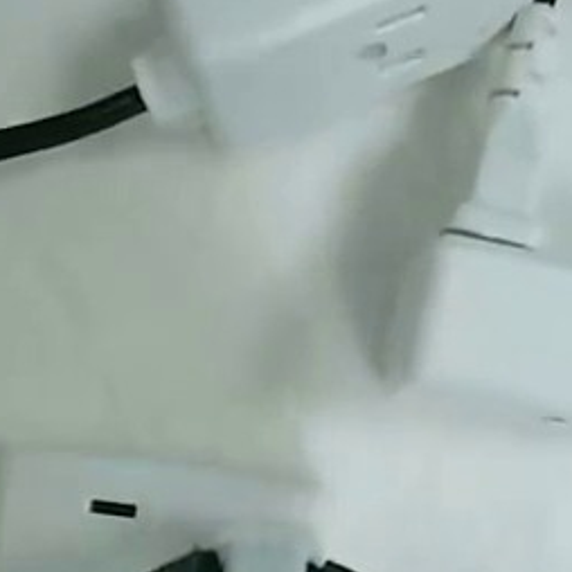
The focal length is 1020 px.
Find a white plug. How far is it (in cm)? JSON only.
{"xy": [302, 14], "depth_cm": 13.6}
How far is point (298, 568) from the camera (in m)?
0.129
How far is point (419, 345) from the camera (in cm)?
14.6
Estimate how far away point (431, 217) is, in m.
0.162
